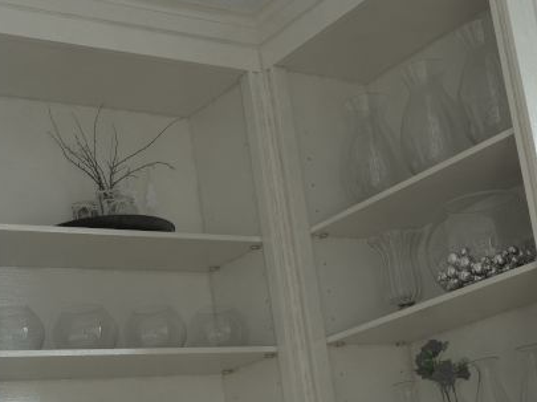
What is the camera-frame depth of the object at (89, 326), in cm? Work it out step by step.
Edge pixels: (52, 330), (118, 329)
Real span across the line of sight ~ 17.8 cm
Span in the image = sqrt((118 - 52)**2 + (330 - 329)**2) = 66 px
Focal length ~ 1180 px
Depth = focal length * real span / span in the image = 1180 * 17.8 / 66 = 318.2 cm
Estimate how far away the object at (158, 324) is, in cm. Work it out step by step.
Edge pixels: (123, 328), (186, 326)
Real span across the line of sight ~ 17.7 cm
Span in the image = sqrt((186 - 123)**2 + (328 - 326)**2) = 63 px
Depth = focal length * real span / span in the image = 1180 * 17.7 / 63 = 331.5 cm
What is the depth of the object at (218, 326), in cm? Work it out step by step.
Edge pixels: (188, 328), (248, 328)
Real span across the line of sight ~ 17.4 cm
Span in the image = 248 - 188 = 60 px
Depth = focal length * real span / span in the image = 1180 * 17.4 / 60 = 342.2 cm
